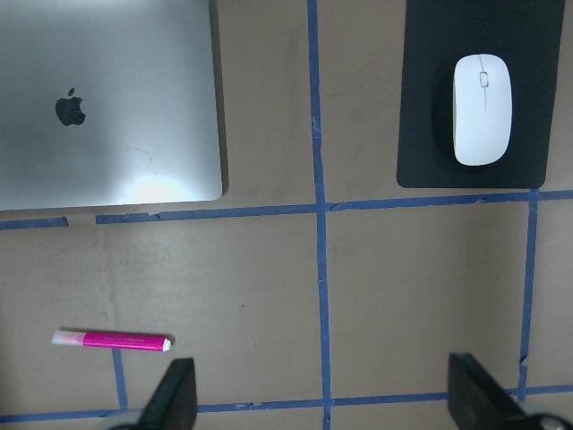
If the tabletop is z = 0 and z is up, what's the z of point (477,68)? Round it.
0.02 metres
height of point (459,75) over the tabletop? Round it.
0.02 metres
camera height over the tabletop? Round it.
0.46 metres
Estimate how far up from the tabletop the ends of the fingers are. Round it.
0.31 metres
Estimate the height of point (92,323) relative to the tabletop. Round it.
0.00 metres
